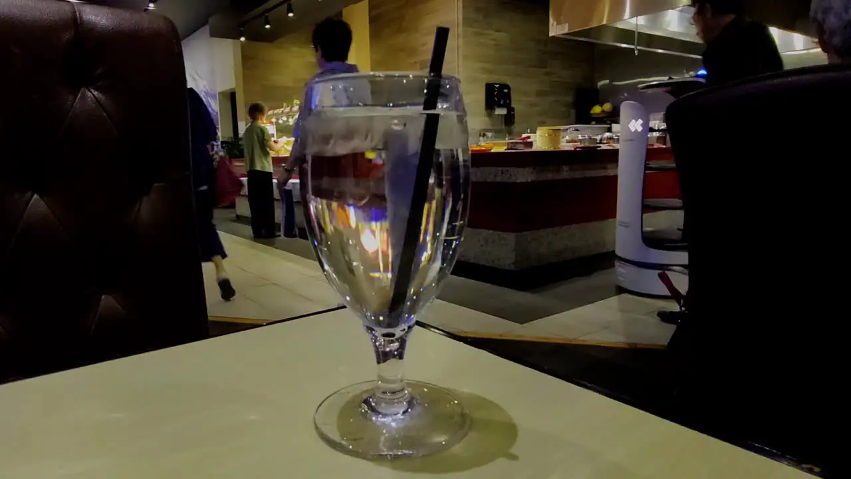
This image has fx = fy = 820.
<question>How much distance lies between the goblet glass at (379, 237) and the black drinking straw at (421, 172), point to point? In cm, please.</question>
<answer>3.5</answer>
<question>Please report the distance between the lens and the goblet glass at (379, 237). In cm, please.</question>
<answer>38.0</answer>
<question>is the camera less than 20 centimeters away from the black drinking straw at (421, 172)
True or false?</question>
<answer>False.</answer>
